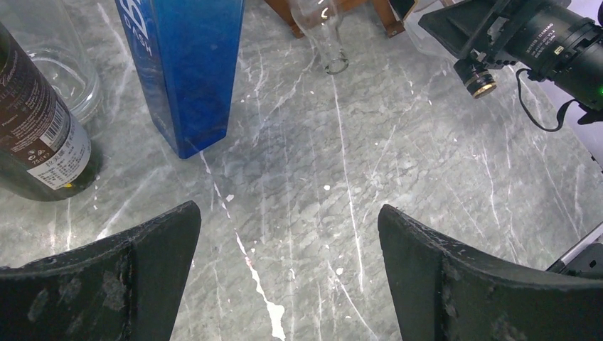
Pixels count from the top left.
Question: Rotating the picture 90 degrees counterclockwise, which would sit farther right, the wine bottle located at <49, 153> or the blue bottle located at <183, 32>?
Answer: The wine bottle

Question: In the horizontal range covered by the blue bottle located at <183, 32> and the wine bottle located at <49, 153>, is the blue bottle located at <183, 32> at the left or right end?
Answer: Right

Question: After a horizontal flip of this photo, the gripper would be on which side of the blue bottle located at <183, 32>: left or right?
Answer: Left

